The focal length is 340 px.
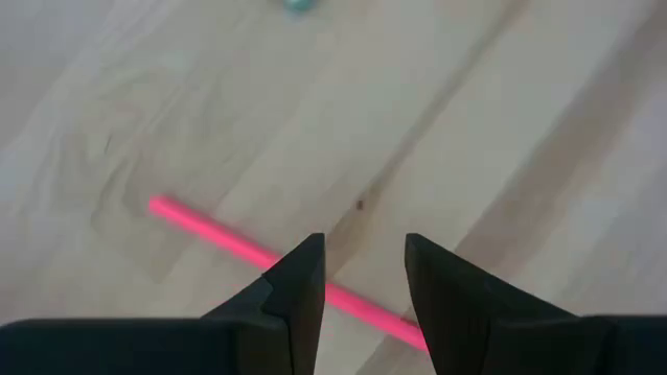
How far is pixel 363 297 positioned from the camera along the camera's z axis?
147mm

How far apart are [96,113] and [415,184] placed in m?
0.14

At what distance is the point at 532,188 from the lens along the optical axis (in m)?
0.14

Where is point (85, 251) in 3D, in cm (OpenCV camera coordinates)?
(-11.2, 2.9, 15.2)

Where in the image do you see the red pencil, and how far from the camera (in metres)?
(224, 239), 0.147 metres

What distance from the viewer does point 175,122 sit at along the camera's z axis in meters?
0.15

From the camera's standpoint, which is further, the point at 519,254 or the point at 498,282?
the point at 519,254

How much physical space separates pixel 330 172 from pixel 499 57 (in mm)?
87

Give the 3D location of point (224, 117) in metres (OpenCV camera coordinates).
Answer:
(-0.048, -0.031, 0.148)

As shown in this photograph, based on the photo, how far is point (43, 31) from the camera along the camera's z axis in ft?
0.49

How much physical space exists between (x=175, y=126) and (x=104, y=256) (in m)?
0.07

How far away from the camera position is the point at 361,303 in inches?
5.75

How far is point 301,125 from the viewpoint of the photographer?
0.15 m

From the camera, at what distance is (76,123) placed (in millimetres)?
151

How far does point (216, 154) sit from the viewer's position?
14.9cm

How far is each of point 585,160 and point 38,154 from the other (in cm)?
24.1

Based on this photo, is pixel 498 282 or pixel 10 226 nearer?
pixel 498 282
